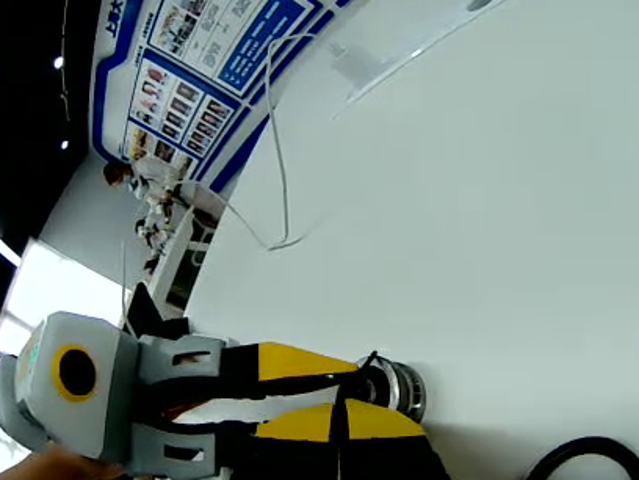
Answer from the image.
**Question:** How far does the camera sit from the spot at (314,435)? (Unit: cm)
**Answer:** Around 7.9 cm

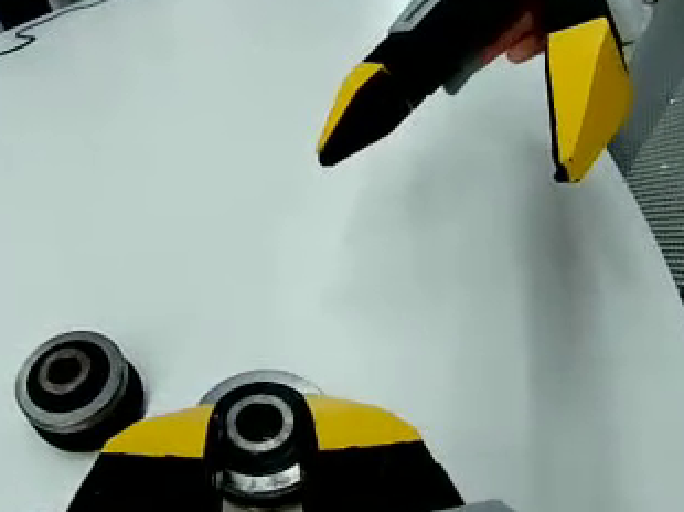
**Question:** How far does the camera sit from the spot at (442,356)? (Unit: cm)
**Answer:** Around 16.6 cm

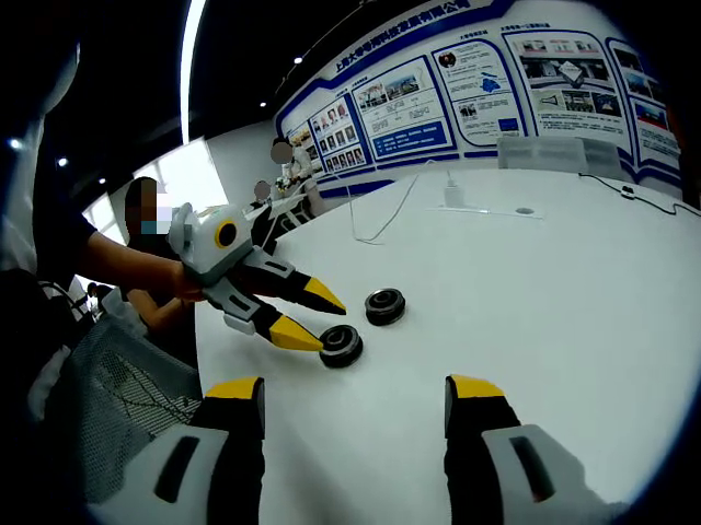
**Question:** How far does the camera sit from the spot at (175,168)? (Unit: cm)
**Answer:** Around 300.5 cm

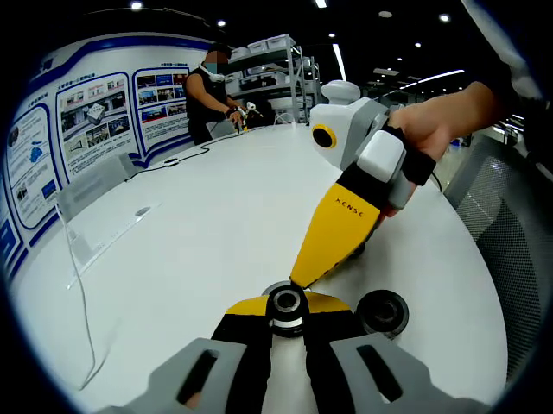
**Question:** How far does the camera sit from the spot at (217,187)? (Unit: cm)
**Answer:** Around 37.0 cm

